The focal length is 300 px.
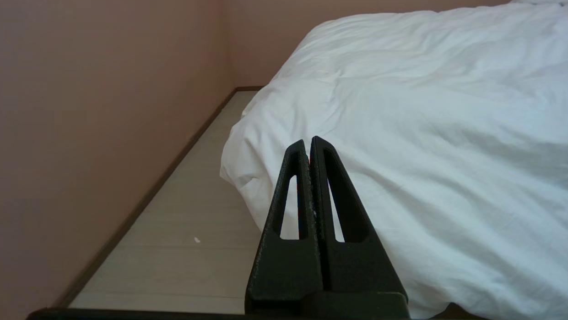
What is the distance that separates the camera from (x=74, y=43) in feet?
3.394

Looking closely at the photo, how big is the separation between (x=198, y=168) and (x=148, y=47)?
0.622 meters

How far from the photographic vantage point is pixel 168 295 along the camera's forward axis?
947 mm

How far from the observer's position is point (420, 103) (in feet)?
1.500

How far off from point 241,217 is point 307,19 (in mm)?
1624

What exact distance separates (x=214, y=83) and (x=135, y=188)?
1.067 metres

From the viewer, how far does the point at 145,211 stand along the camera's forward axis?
1251mm

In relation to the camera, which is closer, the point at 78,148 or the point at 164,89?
the point at 78,148

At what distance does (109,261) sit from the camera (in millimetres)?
1081

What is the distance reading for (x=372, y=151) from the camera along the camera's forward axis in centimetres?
42.5

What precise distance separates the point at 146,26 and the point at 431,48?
1.252m

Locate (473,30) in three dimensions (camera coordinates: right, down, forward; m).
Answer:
(0.555, -0.379, 0.871)

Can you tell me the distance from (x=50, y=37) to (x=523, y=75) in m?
1.281

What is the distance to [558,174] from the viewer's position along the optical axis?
0.404m

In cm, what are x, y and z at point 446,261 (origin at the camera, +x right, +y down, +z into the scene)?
(19.4, 12.1, 35.4)

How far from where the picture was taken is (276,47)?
229.3cm

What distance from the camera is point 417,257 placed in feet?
1.155

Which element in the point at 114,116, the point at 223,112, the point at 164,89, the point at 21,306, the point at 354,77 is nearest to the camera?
the point at 354,77

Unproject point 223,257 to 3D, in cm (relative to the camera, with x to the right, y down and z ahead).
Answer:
(-21.3, 34.0, 103.4)

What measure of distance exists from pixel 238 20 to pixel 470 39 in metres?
1.752

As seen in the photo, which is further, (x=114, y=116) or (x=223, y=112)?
(x=223, y=112)

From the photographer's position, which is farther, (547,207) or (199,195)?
(199,195)

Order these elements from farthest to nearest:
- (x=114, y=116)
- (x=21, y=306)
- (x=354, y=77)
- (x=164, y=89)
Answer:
(x=164, y=89) → (x=114, y=116) → (x=21, y=306) → (x=354, y=77)
